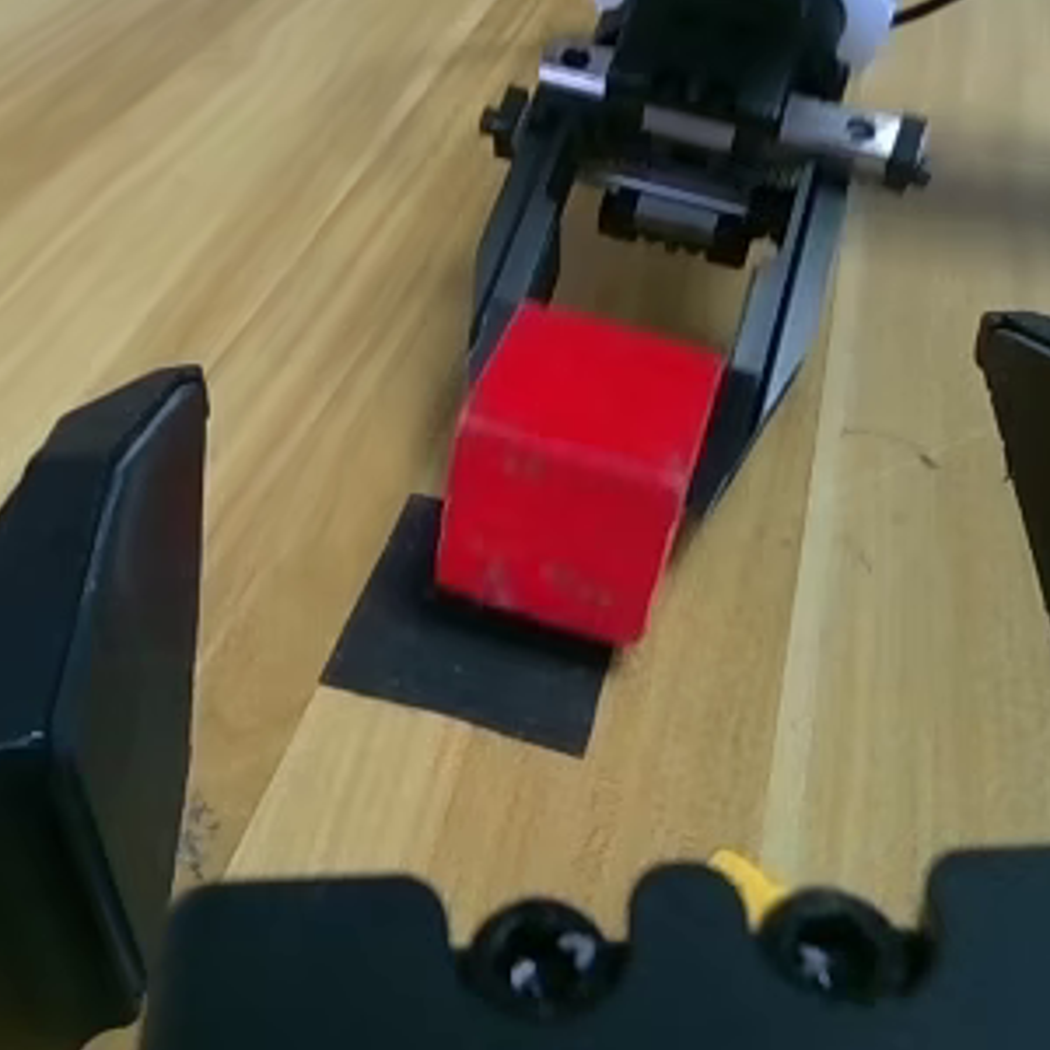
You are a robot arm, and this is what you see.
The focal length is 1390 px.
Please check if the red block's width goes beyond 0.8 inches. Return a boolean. true
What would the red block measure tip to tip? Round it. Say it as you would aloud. two inches
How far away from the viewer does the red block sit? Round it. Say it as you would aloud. ten inches
